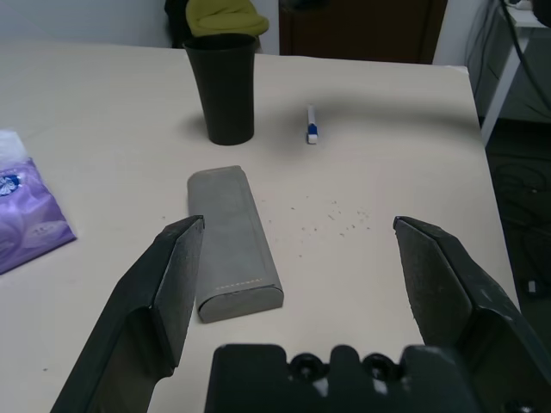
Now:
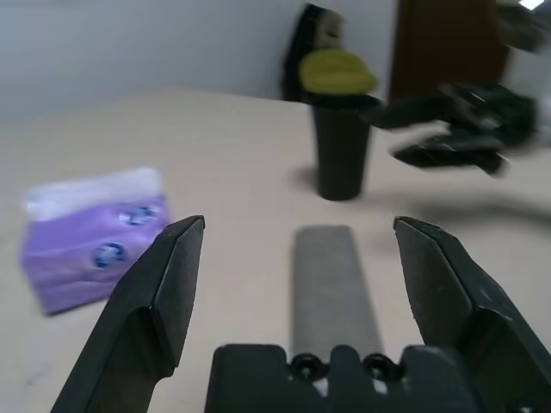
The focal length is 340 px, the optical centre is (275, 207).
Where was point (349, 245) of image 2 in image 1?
[240, 184]
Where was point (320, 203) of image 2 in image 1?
[214, 149]
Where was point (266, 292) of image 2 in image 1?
hidden
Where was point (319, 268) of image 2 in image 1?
[213, 210]
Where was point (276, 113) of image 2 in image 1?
[162, 62]
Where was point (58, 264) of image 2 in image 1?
out of view
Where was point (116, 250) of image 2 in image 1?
out of view
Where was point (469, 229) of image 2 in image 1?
[350, 155]
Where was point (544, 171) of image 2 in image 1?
[410, 98]
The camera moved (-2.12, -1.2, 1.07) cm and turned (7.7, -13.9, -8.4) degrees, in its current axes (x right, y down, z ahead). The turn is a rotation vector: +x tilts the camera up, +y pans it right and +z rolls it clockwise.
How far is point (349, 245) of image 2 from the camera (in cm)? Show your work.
Match in image 1: (240, 184)
Lens distortion: small
Corrected for the turn = (240, 184) rotated by (-7.7, 13.9, 8.4) degrees = (323, 231)
Shift in x = 323 - 349 = -26 px
Pixels from centre = 323 - 275 = 48 px
Depth = (focal length · move right - pixels from centre · move ahead) / shift = (340 · (-2.12) - 48 · 1.07) / (-26) = (-720.8 - 51.36) / (-26) = -772.16 / (-26) = 29.7 cm
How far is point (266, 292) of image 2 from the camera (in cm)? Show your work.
Match in image 1: hidden, so can't triangulate
Depth ≈ 29.3 cm
